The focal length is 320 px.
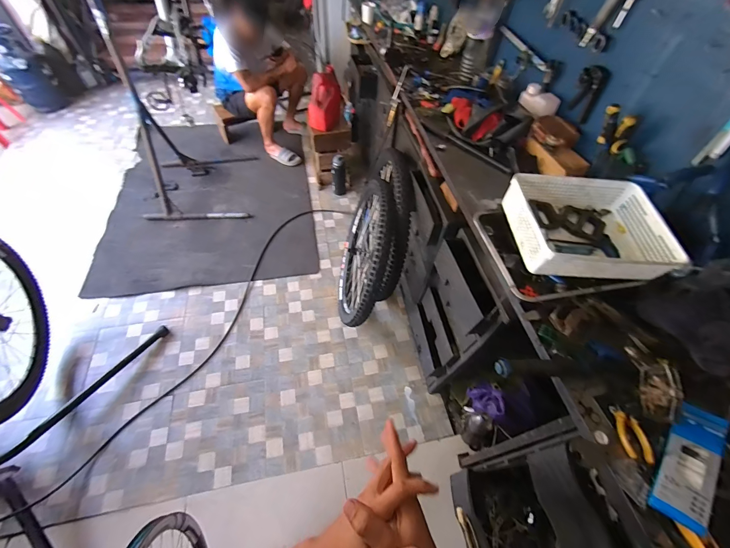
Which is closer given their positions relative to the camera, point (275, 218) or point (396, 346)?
point (396, 346)

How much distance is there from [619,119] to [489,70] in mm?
706

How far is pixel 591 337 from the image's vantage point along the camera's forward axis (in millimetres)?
725

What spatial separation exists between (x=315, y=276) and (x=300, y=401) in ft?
2.268

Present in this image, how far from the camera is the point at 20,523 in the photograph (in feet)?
3.624

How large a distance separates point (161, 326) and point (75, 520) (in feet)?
2.518

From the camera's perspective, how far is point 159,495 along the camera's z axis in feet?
3.962

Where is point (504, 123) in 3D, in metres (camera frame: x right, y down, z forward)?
(0.469, -0.508, 1.076)

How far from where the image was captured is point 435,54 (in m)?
1.618

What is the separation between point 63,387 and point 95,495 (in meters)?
0.531

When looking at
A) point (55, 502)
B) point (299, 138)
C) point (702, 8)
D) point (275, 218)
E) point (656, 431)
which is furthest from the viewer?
point (299, 138)

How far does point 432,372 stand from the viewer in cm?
130.8

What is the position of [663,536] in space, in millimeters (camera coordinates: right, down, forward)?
(501, 440, 536)

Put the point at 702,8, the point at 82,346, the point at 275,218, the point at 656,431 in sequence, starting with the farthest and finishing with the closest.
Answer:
the point at 275,218
the point at 82,346
the point at 702,8
the point at 656,431

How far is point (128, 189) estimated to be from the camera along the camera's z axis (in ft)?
6.875

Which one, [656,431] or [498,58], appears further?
[498,58]

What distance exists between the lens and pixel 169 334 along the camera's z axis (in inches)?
61.91

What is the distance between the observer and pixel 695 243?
28.83 inches

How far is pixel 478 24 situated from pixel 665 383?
1.452m

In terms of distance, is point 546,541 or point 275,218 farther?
point 275,218

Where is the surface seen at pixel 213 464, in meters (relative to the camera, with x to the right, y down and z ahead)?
(-0.606, 0.762, 1.275)

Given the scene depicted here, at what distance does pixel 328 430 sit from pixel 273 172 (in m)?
1.793

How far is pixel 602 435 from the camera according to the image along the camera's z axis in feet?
2.031
